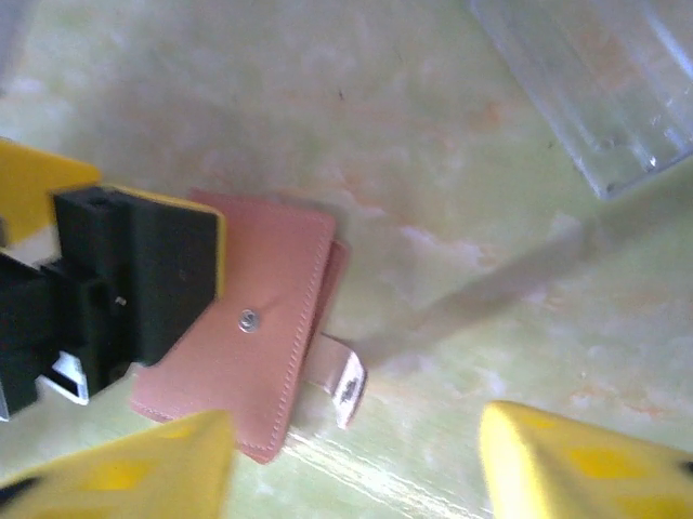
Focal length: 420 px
* **point <614, 129> distance from lens:** 16.4 cm
* **closer: point <148, 248> or point <253, 410>:** point <148, 248>
* **camera-to-card holder at <260, 323> distance:** 19.1 cm
